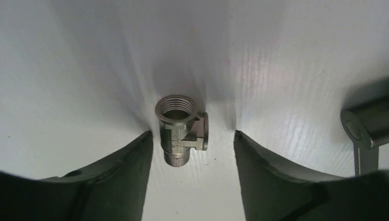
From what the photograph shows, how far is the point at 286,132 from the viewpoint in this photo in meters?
0.158

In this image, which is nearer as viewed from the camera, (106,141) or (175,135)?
(175,135)

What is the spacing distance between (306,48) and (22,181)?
0.440 feet

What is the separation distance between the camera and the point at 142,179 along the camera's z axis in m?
0.117

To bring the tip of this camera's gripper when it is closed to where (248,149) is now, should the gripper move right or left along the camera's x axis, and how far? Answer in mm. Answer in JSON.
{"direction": "right", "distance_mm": 30}

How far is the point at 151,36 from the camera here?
104 millimetres

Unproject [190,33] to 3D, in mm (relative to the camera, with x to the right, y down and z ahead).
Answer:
(-3, -41, 104)

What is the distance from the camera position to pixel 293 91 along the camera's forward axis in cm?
13.2

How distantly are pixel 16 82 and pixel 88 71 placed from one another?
0.044 m

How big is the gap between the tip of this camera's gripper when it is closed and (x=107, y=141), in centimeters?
6.7

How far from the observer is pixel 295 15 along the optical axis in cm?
10.1

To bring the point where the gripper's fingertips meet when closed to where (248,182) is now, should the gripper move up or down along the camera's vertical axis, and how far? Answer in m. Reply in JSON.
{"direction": "down", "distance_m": 0.021}

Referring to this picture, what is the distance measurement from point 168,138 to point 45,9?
9.1cm

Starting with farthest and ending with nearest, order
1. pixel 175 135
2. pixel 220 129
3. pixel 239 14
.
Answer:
1. pixel 220 129
2. pixel 175 135
3. pixel 239 14

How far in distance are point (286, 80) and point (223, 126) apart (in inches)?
2.13

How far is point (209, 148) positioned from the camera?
0.540 ft

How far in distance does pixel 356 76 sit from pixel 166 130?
0.127m

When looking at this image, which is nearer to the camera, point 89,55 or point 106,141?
point 89,55

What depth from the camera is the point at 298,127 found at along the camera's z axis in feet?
0.508

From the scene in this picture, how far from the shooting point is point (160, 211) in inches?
9.12

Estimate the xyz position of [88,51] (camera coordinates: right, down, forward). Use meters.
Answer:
(-0.059, -0.032, 0.107)

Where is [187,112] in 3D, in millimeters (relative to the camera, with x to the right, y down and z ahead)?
(-5, 1, 128)

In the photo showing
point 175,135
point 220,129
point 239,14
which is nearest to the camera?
point 239,14

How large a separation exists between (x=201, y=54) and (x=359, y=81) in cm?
10.8

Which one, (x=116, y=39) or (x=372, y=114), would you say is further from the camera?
(x=372, y=114)

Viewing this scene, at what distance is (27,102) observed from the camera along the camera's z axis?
4.93 inches

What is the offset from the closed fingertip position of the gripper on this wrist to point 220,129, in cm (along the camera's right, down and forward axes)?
(2.0, -0.4, 0.1)
